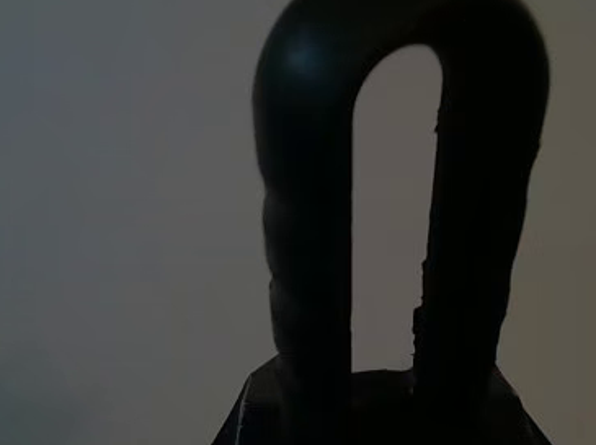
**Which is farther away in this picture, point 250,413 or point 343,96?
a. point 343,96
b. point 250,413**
b

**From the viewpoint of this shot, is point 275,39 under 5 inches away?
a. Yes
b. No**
a

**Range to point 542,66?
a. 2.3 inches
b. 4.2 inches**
a

